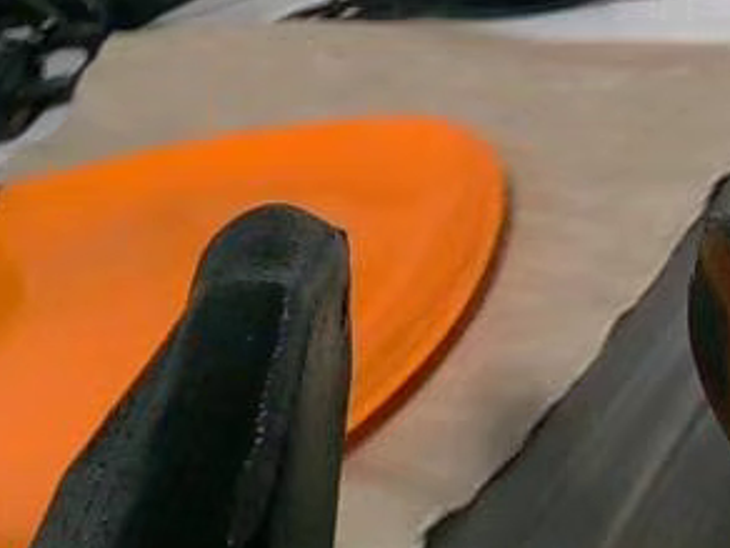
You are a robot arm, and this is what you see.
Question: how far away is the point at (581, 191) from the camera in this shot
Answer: 318 millimetres

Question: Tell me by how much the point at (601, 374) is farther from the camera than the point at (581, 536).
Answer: 36 millimetres

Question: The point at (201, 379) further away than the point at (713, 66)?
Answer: no

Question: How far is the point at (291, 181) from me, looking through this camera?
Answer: 368 millimetres

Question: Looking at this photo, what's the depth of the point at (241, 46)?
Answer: 482 millimetres

